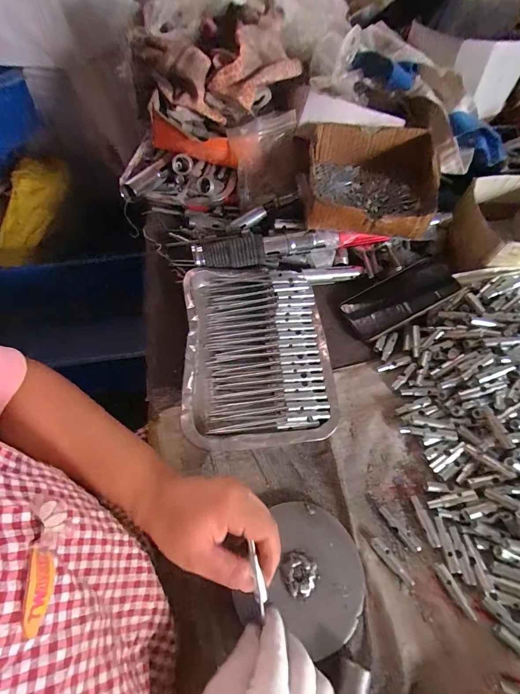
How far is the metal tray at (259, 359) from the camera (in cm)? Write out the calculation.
Edges: (262, 268), (262, 447)
Actual size ≈ 23.4 cm
Apparent size = 447 - 268 = 179 px
Focal length ≈ 340 px
Distance = focal length * actual size / apparent size = 340 * 23.4 / 179 = 44.4 cm
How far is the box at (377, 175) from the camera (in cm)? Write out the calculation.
Edges: (297, 181), (439, 181)
Actual size ≈ 20.6 cm
Apparent size = 439 - 297 = 142 px
Distance = focal length * actual size / apparent size = 340 * 20.6 / 142 = 49.3 cm
